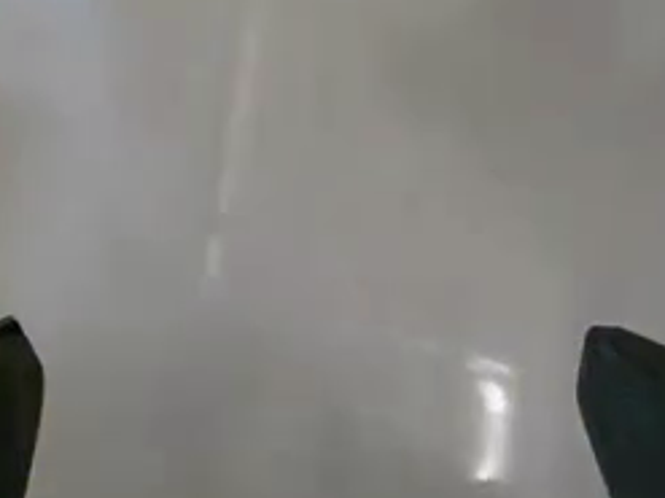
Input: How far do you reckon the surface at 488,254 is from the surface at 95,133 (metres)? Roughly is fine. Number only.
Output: 0.13
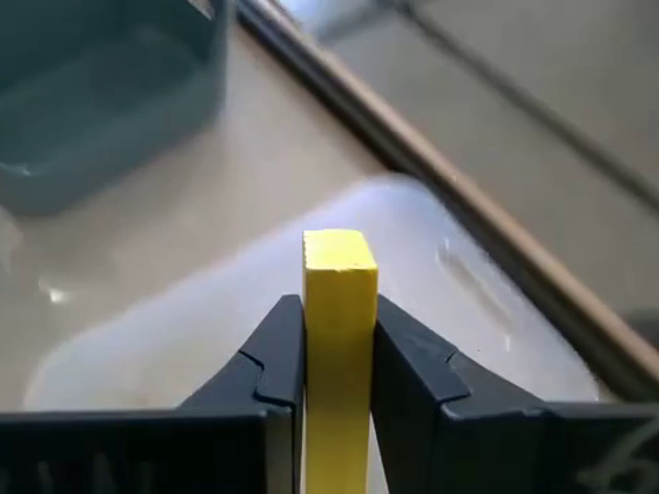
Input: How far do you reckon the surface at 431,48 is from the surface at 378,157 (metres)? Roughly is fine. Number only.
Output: 1.25
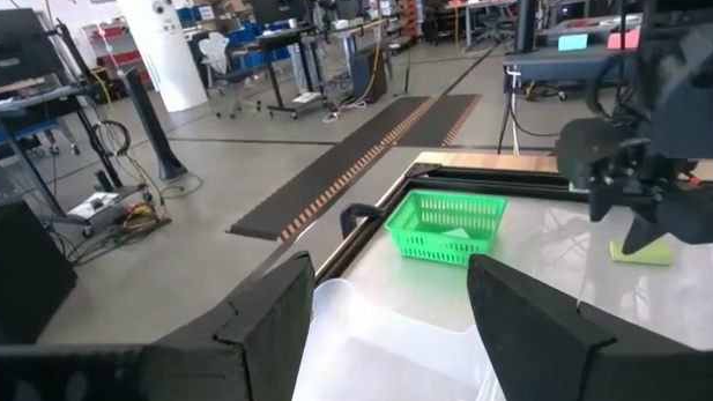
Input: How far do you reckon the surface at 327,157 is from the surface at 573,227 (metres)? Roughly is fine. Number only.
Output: 2.87
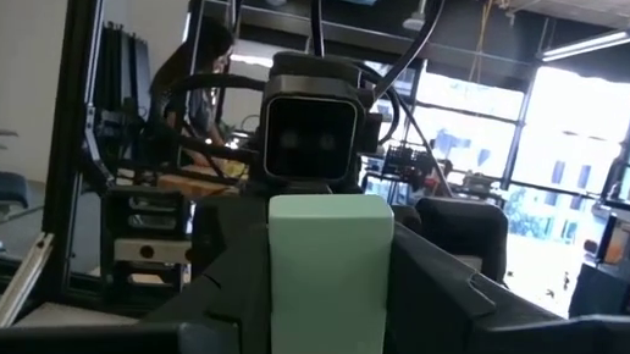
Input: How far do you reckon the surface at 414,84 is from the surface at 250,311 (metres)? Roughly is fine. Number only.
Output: 4.26
